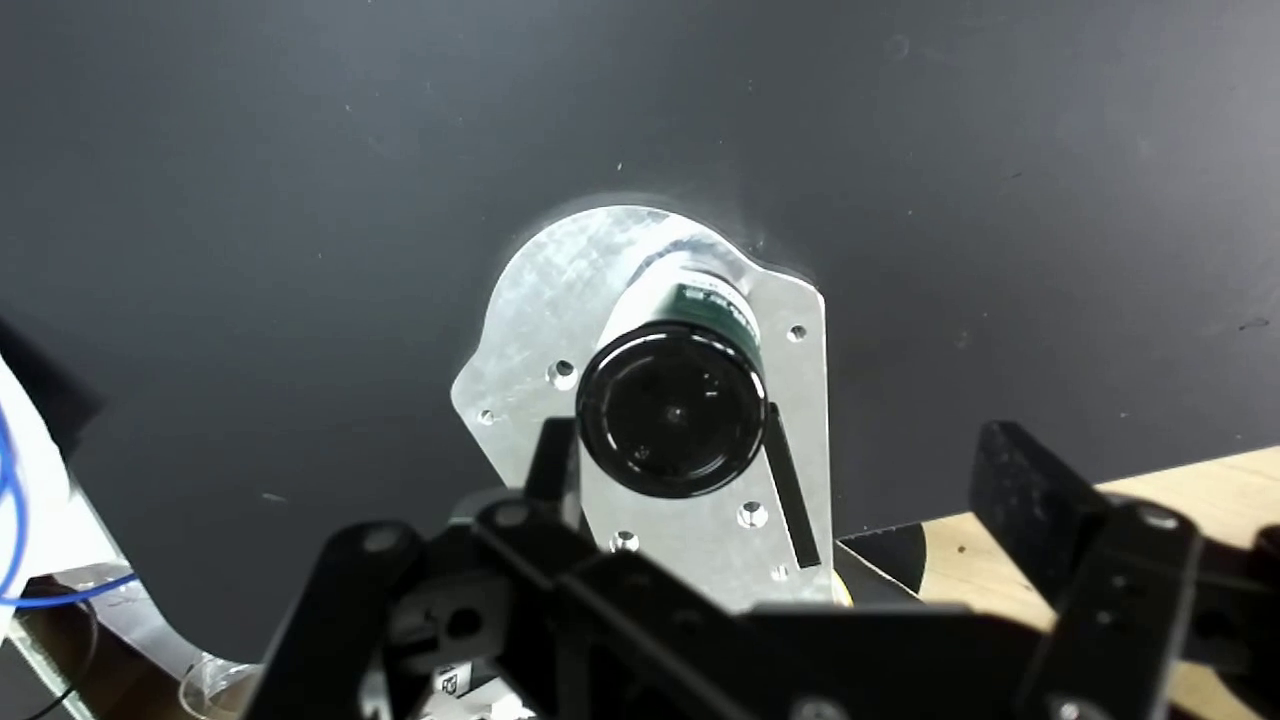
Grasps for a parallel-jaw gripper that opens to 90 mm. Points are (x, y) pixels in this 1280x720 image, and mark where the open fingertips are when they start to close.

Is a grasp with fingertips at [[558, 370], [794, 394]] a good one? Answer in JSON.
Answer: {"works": true}

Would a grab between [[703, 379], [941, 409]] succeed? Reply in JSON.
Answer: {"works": false, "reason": "finger_hits_object"}

